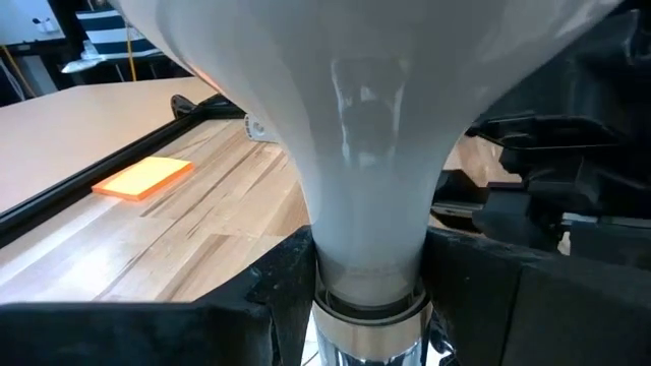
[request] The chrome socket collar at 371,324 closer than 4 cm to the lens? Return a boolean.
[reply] False
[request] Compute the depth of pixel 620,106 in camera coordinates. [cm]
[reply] About 11.5 cm.
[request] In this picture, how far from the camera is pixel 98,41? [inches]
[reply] About 79.6 in.
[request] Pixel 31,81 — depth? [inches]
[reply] About 123.6 in.
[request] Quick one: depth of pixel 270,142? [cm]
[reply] About 41.9 cm.
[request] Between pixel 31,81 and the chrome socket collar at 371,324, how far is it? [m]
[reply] About 4.315 m.
